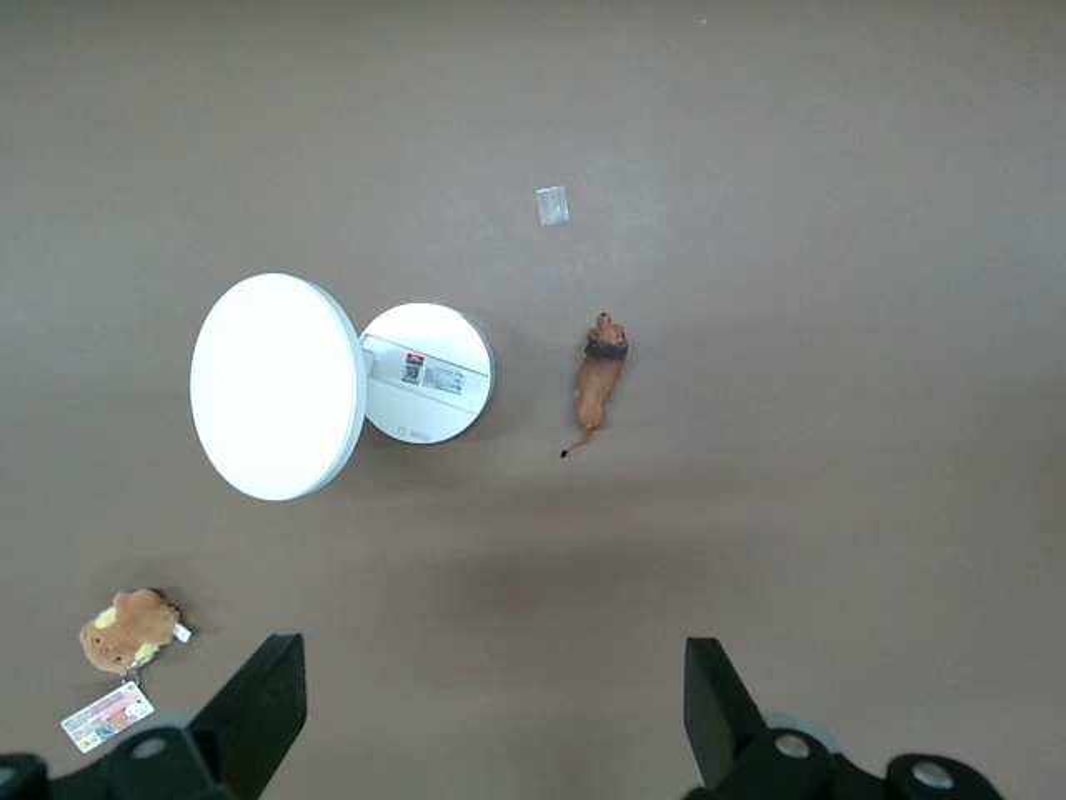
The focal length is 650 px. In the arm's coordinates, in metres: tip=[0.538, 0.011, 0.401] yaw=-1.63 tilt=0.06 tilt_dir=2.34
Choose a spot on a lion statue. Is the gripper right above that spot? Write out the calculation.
Lion statue: pixel (597, 380)
Going straight down, the gripper lands at: (546, 415)
Offset right in the image ≈ 0.043 m
Offset up in the image ≈ 0.034 m
Image right, in the arm's axes = (cos(yaw), sin(yaw)) = (cos(-1.63), sin(-1.63)) = (-0.059, -0.998)
Image up, in the arm's axes = (-sin(yaw), cos(yaw)) = (0.998, -0.059)
Move = offset right × image right + offset up × image up = 0.043 × (-0.059, -0.998) + 0.034 × (0.998, -0.059) = (0.031, -0.045) m
Goal = tip + move = (0.538, 0.011) + (0.031, -0.045) = (0.569, -0.034) m
Distance to move = √(0.031² + (-0.045)²) = 0.055 m
Lined up (within 0.02 m)? 0.055 ≥ 0.02, so no
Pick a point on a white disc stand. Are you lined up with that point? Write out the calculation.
White disc stand: pixel (427, 369)
Going straight down, the gripper lands at: (546, 415)
Offset right in the image ≈ -0.098 m
Offset up in the image ≈ 0.044 m
Image right, in the arm's axes = (cos(yaw), sin(yaw)) = (cos(-1.63), sin(-1.63)) = (-0.059, -0.998)
Image up, in the arm's axes = (-sin(yaw), cos(yaw)) = (0.998, -0.059)
Move = offset right × image right + offset up × image up = -0.098 × (-0.059, -0.998) + 0.044 × (0.998, -0.059) = (0.050, 0.095) m
Goal = tip + move = (0.538, 0.011) + (0.050, 0.095) = (0.588, 0.106) m
Distance to move = √(0.050² + 0.095²) = 0.107 m
Lined up (within 0.02 m)? 0.107 ≥ 0.02, so no
